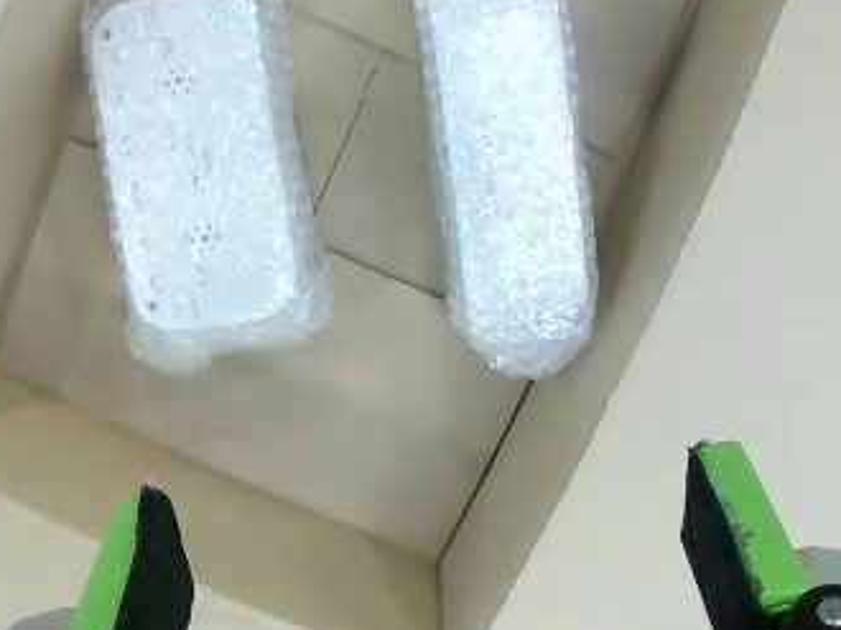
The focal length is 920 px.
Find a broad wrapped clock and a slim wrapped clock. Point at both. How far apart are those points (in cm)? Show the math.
Broad wrapped clock: at (202, 174), depth ≈ 36.2 cm
Slim wrapped clock: at (503, 174), depth ≈ 33.6 cm
Difference in the image plane ≈ 11.5 cm
Depth difference = 36.2 − 33.6 = 2.6 cm
Total distance = √(difference in the image plane² + depth difference²) = √(11.5² + 2.6²) = 11.8 cm
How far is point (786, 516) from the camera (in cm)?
31.7
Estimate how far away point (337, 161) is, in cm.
41.4
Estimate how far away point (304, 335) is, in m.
0.39
